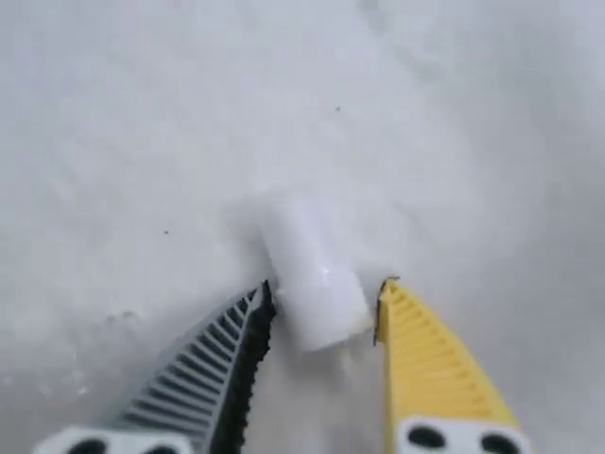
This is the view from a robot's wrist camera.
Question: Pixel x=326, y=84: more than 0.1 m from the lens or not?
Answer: Yes.

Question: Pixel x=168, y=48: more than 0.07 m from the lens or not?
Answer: Yes.

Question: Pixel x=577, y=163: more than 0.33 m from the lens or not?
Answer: No.

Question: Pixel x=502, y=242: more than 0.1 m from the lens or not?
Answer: Yes.

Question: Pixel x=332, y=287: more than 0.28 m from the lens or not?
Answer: No.

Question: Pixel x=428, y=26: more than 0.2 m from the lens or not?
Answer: No.

